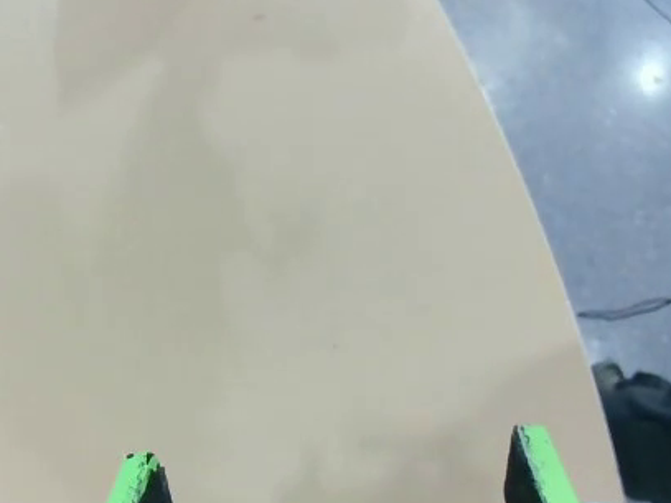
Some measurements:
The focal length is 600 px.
Give the depth of the point at <220, 233> relative to the camera.
a: 0.528m
b: 0.305m
Answer: a: 0.528m
Give me the depth of the point at <43, 126>.
a: 0.285m
b: 0.567m
Answer: b: 0.567m
camera to the point at <65, 192> distance pls
a: 0.536m
b: 0.241m
c: 0.359m
Answer: a: 0.536m
is the camera less than 0.2m away from the point at <218, 368>
a: Yes
b: No
Answer: b: No
How much distance lies between the point at <190, 365> and the point at <43, 126>, point to point?
a: 0.624m
b: 0.307m
Answer: b: 0.307m
Tell me how far into the scene the point at <124, 277> sits, measured from the camera.
a: 2.032m
b: 1.277m
c: 0.505m
d: 0.803m
Answer: c: 0.505m
What's the distance from my viewpoint to the point at <190, 365>?
a: 0.236m
b: 0.478m
Answer: b: 0.478m
Depth estimate for the point at <50, 360>, please.
a: 0.306m
b: 0.470m
Answer: b: 0.470m
